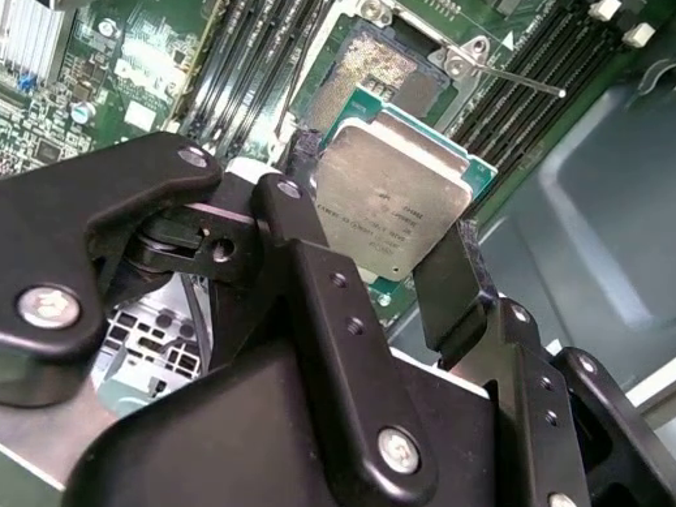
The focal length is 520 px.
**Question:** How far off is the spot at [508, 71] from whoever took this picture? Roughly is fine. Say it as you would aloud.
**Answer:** Twenty-four centimetres.

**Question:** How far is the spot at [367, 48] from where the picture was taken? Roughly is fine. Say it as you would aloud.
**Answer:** Twenty-four centimetres.

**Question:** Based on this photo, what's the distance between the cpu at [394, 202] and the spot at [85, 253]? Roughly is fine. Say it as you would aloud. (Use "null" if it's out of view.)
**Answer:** Nine centimetres.

